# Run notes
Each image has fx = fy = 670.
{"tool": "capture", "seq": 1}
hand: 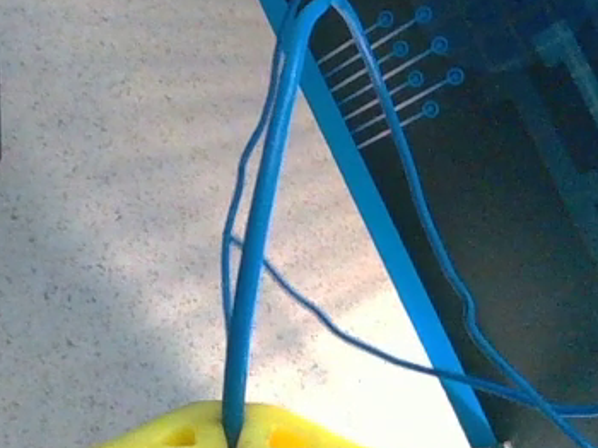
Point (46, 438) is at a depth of 36.1 cm.
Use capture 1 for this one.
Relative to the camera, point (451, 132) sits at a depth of 72.8 cm.
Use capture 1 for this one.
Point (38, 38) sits 46.0 cm from the camera.
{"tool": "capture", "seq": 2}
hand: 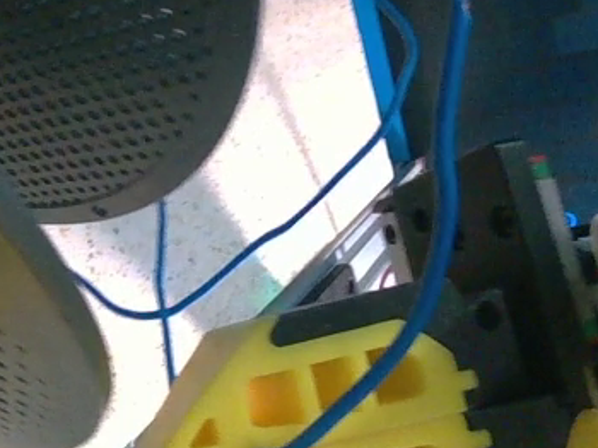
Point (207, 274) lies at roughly 38.5 cm from the camera.
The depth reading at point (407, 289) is 13.5 cm.
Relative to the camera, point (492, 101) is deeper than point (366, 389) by 53.7 cm.
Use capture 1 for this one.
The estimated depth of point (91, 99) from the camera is 47.8 cm.
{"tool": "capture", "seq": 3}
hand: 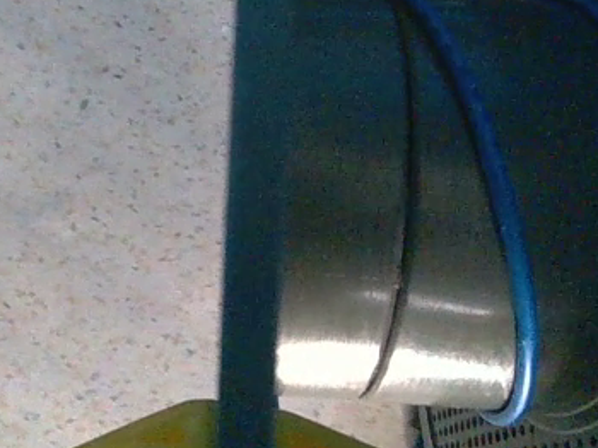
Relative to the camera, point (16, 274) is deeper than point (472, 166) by 17.1 cm.
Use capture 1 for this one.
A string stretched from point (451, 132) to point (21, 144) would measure 46.5 cm.
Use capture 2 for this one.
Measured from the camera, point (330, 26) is 55.2 cm away.
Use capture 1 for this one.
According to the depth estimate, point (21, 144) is 41.7 cm from the camera.
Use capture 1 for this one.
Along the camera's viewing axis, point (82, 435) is 37.9 cm out.
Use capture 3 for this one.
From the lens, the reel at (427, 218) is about 12.0 cm away.
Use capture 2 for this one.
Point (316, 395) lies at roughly 13.1 cm from the camera.
